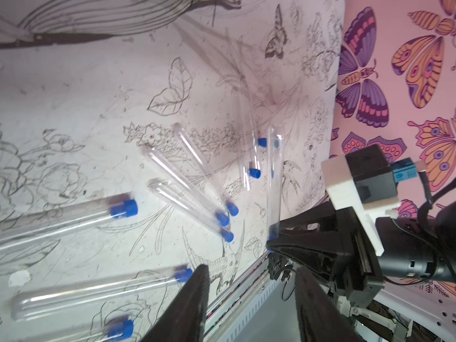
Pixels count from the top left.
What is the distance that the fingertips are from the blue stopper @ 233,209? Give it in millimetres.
221 millimeters
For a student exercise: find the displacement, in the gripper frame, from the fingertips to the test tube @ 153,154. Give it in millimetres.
left 109 millimeters, then up 5 millimeters, then forward 131 millimeters
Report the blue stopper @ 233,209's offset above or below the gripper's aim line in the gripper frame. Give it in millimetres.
down 111 millimeters
